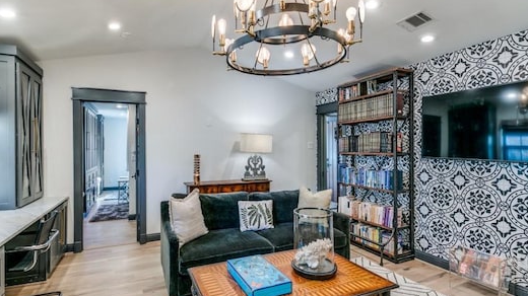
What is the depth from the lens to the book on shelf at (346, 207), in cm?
448.4
